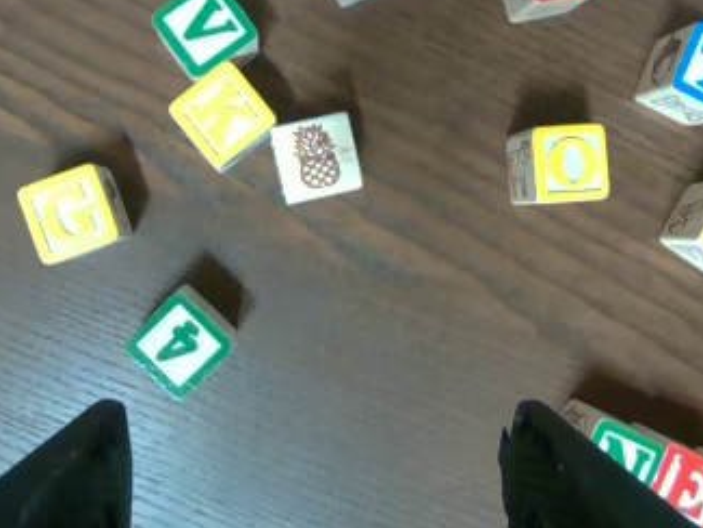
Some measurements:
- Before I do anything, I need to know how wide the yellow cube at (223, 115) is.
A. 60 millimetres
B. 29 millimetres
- B.
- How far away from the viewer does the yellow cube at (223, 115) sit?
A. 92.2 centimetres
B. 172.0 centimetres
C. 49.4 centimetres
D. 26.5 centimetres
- D.
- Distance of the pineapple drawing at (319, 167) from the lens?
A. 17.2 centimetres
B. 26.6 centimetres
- B.
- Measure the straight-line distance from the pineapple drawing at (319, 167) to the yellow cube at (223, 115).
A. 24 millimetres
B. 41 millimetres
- B.
